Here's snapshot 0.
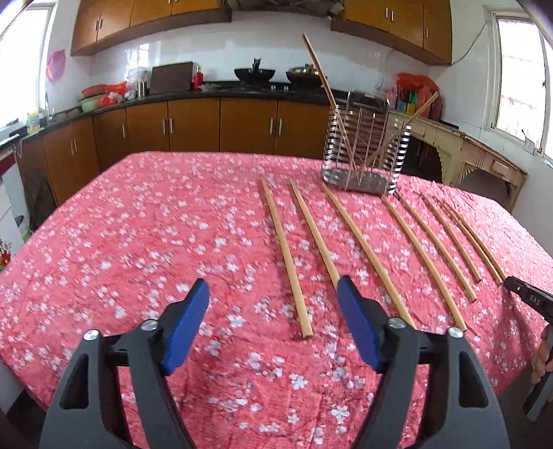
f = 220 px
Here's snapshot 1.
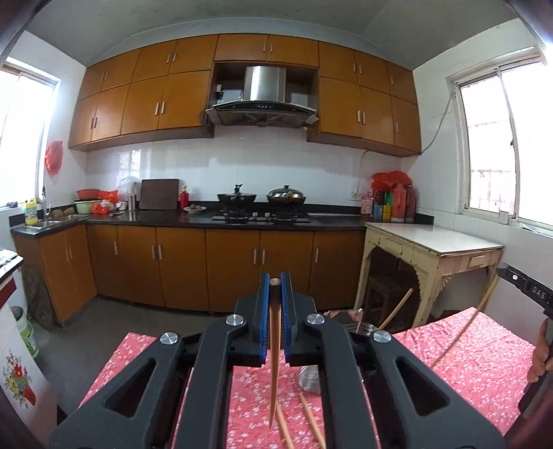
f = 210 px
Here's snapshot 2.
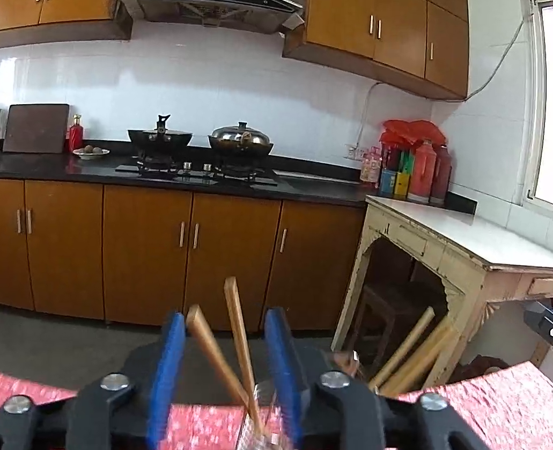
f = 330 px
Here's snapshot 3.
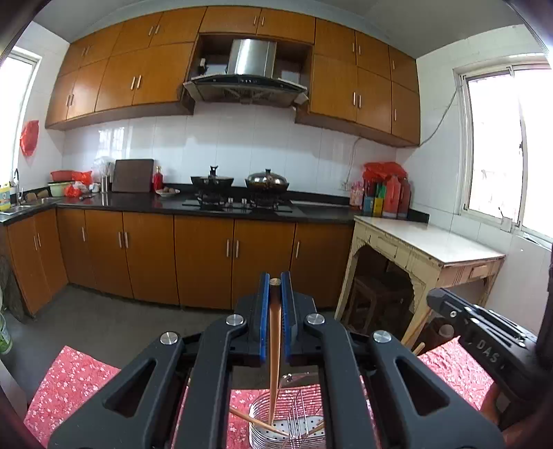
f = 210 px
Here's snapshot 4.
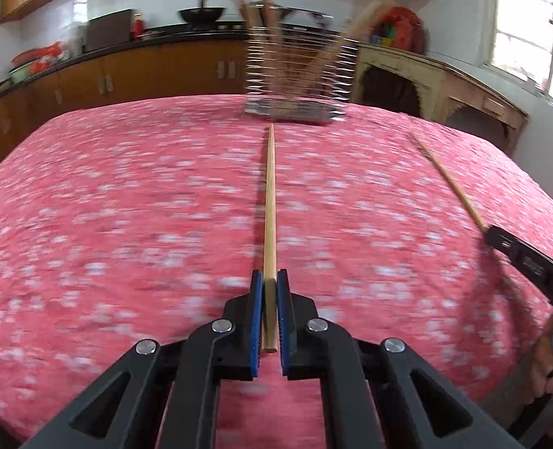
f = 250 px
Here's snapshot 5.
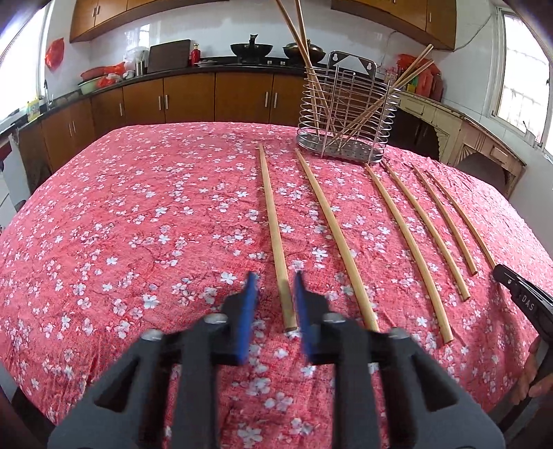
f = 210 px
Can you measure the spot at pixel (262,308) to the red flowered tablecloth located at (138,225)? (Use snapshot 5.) Close to 5.0 inches.
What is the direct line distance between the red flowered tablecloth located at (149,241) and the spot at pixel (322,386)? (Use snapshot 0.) Just about 8.1 inches.
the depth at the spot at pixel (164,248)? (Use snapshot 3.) 48.1 inches.
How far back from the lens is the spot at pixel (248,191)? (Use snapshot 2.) 53.9 inches or so.
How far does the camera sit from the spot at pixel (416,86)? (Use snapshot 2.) The spot at pixel (416,86) sits about 72.9 inches away.
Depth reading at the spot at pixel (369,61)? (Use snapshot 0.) Around 58.7 inches.
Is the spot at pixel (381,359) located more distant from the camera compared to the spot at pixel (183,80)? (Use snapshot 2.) No
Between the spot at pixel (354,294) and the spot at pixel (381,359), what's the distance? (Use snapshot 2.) ~14.6 inches
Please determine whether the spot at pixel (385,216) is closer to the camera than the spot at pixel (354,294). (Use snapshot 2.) Yes
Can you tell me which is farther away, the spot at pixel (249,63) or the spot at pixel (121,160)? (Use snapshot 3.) The spot at pixel (121,160) is further.
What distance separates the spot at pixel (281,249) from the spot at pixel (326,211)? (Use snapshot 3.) About 19.1 inches.
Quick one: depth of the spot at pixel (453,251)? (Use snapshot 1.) I'd say 28.4 inches.
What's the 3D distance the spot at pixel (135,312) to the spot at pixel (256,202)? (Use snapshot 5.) Estimated: 5.5 inches.
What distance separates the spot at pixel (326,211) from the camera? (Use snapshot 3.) Estimated at 61.8 inches.
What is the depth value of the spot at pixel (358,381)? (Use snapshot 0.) The camera is 4.3 inches from the spot at pixel (358,381).
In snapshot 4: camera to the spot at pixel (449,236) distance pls 7.1 inches.
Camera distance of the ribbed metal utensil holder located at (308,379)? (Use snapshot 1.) About 13.0 inches from the camera.
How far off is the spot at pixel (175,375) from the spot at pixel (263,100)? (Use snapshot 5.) Straight line: 57.0 inches.
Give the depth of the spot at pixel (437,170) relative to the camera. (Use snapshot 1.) 58.8 inches.
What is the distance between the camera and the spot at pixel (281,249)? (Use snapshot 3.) I'd say 53.1 inches.
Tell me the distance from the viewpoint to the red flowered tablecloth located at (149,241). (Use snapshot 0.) I'd estimate 8.0 inches.
